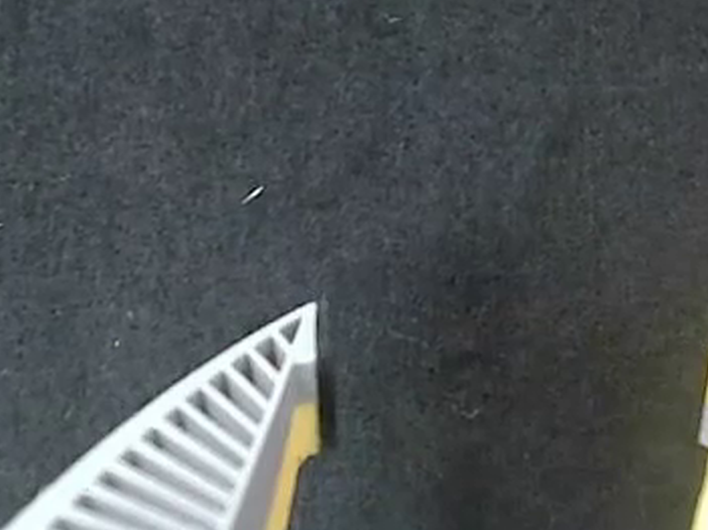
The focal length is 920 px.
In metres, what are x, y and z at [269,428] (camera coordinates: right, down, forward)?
(-0.010, 0.018, 0.106)

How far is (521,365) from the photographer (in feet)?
0.52

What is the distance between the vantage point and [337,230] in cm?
16.5

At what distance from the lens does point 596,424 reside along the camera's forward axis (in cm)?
15.6

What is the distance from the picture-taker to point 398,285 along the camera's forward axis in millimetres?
162

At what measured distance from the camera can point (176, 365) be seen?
6.48 inches

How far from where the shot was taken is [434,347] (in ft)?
0.53

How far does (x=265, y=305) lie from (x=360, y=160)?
3.1 cm

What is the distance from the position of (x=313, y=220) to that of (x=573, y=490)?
2.50 inches

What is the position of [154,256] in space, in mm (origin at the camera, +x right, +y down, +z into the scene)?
(-36, -2, 168)

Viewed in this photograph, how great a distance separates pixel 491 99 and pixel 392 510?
2.91 inches

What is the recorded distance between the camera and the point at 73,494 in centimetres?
9.6

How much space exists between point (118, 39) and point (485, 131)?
0.07 meters

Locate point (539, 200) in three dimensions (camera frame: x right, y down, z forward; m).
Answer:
(0.033, -0.011, 0.162)

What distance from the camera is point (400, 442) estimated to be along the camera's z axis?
15.9 centimetres

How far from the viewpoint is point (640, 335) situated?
0.514ft

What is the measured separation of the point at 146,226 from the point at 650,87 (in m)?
0.10

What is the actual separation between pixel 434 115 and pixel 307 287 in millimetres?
39
